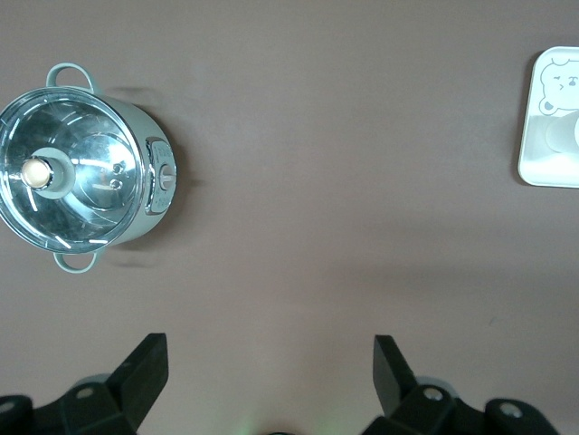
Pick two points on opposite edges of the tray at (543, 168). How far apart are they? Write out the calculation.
Real size ≈ 22.0 cm
Opposite edges: (548, 49), (548, 186)
Apparent size = 186 - 49 = 137 px
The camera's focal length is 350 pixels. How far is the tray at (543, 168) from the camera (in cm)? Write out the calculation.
Depth = focal length × real size / apparent size = 350 × 22.0 / 137 = 56.2 cm
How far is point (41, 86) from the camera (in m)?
0.62
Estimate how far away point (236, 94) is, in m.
0.61
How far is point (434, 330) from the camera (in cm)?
64.2
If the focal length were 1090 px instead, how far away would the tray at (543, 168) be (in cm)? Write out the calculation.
Depth = focal length × real size / apparent size = 1090 × 22.0 / 137 = 175.0 cm
